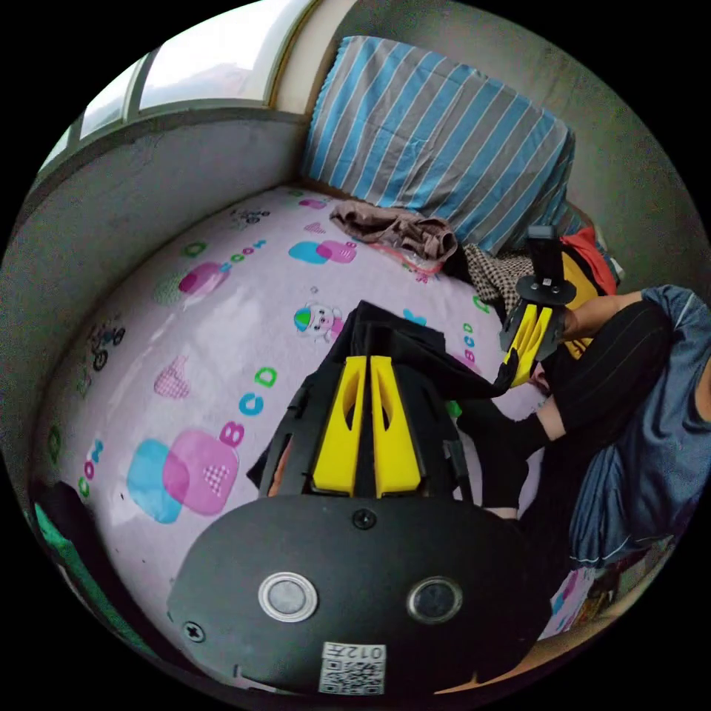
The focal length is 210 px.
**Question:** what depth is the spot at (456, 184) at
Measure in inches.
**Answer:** 26.6

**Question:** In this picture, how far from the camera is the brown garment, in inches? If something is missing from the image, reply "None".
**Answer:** 25.7

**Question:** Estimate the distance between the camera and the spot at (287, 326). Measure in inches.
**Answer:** 16.8

